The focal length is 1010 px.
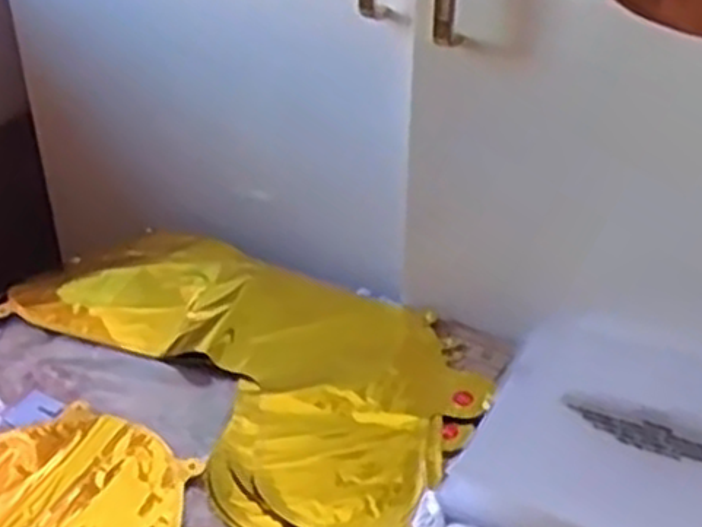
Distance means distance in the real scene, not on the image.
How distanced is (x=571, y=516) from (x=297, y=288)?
335 mm

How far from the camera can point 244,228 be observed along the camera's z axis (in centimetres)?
128.1

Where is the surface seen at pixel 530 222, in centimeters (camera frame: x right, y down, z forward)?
(13.2, -2.8, 78.1)

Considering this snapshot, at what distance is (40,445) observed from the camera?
69.0 centimetres

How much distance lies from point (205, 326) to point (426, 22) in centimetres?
28.4

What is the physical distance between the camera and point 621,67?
2.305 ft

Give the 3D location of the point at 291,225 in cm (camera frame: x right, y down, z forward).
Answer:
(-7.6, -4.4, 125.2)

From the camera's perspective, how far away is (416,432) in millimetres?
700

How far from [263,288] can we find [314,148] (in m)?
0.41

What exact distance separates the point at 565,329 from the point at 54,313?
1.323ft

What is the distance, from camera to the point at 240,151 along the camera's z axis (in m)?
1.26

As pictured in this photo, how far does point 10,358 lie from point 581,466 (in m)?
0.43

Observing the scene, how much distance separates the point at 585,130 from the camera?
73.8cm

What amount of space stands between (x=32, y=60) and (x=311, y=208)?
0.36 meters

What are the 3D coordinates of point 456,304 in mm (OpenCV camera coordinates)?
(82, 34, 821)

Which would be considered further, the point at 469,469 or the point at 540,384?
the point at 540,384

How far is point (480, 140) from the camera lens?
2.517ft

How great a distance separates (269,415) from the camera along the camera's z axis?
714 millimetres

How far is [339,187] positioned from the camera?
1235mm
